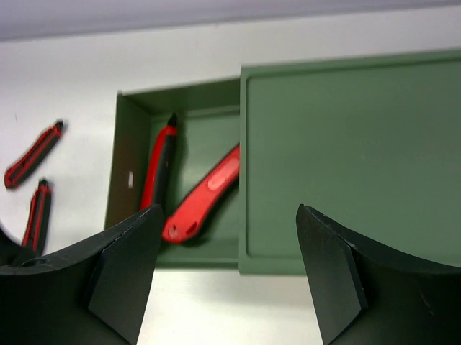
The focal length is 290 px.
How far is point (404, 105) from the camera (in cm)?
22.9
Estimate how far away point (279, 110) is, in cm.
24.8
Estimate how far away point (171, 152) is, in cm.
32.0
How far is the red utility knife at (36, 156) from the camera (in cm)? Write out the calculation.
Physical size ≈ 3.2 cm
Edge pixels: (29, 149), (41, 161)
Apparent size = sqrt((41 - 29)^2 + (161 - 149)^2) = 17 px
Distance from the camera = focal length * physical size / apparent size = 290 * 3.2 / 17 = 54.6 cm
